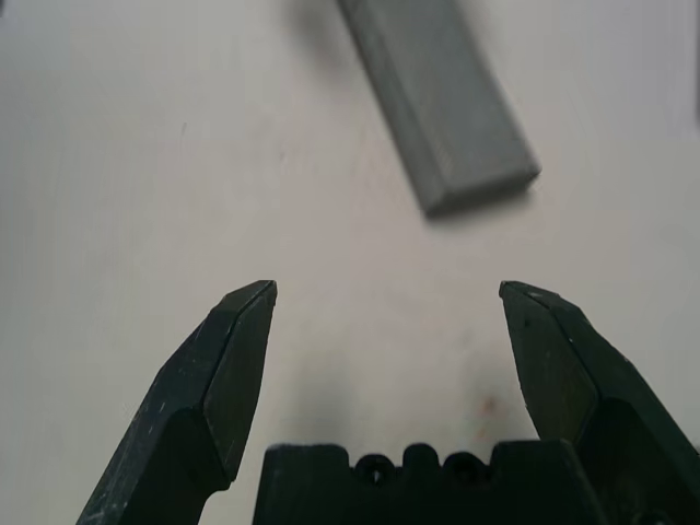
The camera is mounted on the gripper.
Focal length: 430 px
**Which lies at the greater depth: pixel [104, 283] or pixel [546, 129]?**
Pixel [546, 129].

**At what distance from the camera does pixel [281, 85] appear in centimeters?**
22.9 cm.

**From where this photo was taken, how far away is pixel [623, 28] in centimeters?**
27.6 cm.

